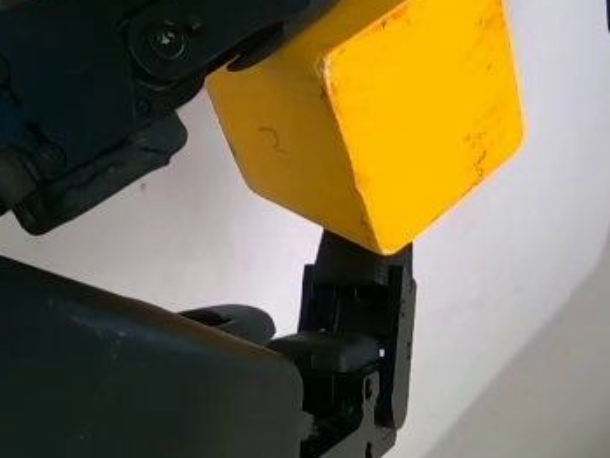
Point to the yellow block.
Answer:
(390, 97)

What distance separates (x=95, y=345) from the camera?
6.7 cm

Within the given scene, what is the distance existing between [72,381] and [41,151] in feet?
0.093

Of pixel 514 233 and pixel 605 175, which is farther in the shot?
pixel 605 175

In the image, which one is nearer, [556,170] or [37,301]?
[37,301]

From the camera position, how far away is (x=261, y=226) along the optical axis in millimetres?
340

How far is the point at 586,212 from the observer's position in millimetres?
810

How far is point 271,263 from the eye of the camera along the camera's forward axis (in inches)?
14.26

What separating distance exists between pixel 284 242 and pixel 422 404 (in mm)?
372

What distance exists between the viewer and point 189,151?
27.9cm

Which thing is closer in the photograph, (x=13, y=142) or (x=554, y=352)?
(x=13, y=142)

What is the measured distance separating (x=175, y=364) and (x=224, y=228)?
0.246 meters

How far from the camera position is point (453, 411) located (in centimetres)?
76.4

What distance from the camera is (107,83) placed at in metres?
0.082

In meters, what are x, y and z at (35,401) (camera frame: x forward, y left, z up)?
(0.062, 0.025, -0.016)

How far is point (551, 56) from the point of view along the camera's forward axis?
52.3cm

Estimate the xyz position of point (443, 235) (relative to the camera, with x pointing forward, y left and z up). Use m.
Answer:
(0.521, -0.101, -0.004)

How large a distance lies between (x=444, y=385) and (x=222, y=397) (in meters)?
0.650
